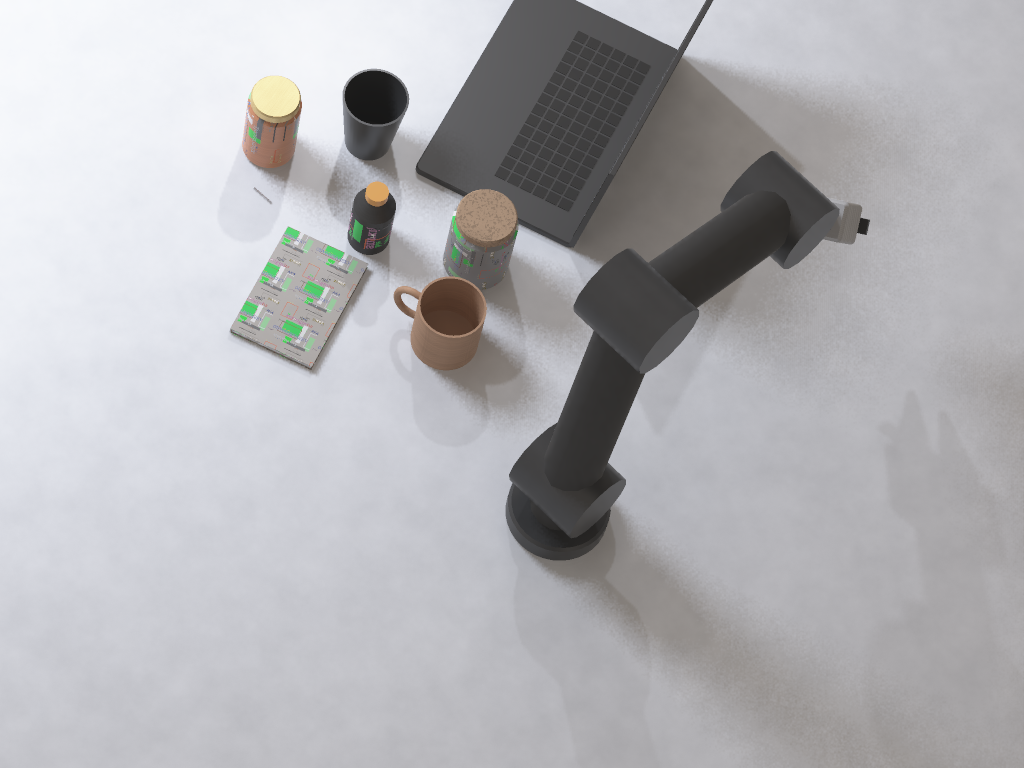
the mug located at (445, 321) / the surface at (959, 36) distance (metres) = 0.87
d(the bottle located at (371, 219), the surface at (724, 283)) (metres) = 0.61
lens-to-bottle located at (371, 219) distance (metres) = 5.43
viewer distance to the jar located at (481, 238) (metres) = 5.39
the jar located at (481, 238) distance from the surface at (506, 510) (metres) = 0.36
the mug located at (445, 321) z distance from camera (metres) = 5.48
the surface at (54, 509) range from camera (metres) = 5.29
distance from camera to the surface at (724, 283) (metres) = 5.03
